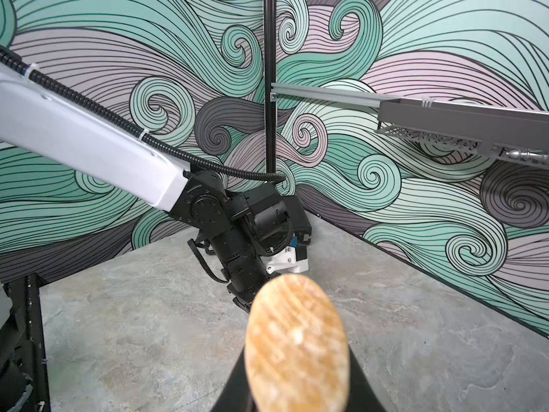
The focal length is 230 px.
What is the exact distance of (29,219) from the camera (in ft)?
1.861

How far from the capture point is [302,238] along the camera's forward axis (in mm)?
688

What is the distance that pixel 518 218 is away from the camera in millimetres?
455

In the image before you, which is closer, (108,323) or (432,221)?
(108,323)

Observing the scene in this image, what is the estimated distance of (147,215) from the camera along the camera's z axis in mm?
731

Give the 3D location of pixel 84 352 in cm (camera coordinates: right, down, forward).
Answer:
(-33.2, 24.0, 43.9)

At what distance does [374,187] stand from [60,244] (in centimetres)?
85.1

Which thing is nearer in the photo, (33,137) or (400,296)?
(33,137)

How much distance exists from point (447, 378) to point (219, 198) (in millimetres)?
492

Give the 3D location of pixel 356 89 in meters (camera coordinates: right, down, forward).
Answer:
(0.234, -0.306, 0.634)

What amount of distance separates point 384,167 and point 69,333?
79.7 cm

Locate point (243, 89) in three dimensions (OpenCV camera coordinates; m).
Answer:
(-0.102, -0.374, 0.802)

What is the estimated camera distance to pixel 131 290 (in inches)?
21.79

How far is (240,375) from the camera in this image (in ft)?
0.243

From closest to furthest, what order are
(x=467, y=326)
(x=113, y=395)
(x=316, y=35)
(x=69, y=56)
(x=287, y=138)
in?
(x=113, y=395) → (x=467, y=326) → (x=69, y=56) → (x=316, y=35) → (x=287, y=138)

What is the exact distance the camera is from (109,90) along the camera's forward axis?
22.85 inches

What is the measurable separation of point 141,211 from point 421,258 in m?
0.827

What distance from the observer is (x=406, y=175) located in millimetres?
606

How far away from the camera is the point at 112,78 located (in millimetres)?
576

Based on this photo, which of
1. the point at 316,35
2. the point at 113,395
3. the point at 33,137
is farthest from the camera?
the point at 316,35

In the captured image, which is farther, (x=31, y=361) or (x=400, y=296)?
(x=400, y=296)

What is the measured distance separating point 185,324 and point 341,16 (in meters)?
0.798

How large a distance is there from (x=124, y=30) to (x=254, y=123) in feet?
1.398
